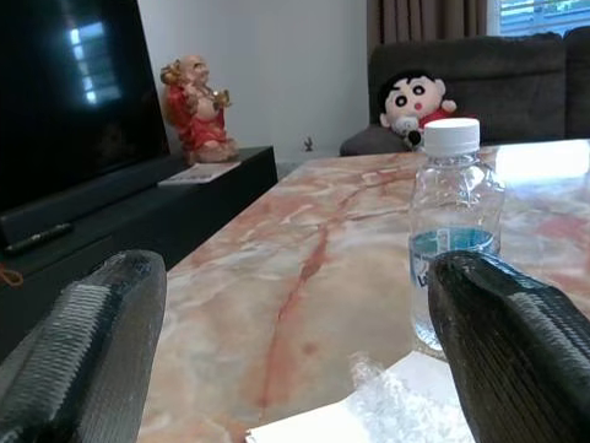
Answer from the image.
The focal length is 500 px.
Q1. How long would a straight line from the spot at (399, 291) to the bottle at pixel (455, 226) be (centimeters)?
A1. 12.1 centimetres

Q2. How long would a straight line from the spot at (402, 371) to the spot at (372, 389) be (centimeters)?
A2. 1.8 centimetres

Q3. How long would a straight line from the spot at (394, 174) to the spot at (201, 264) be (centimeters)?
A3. 36.1 centimetres

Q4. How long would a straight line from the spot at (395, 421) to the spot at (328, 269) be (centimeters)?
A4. 22.5 centimetres

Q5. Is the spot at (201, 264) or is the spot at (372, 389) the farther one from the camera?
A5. The spot at (201, 264)

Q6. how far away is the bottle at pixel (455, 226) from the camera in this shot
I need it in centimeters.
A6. 27.8 centimetres

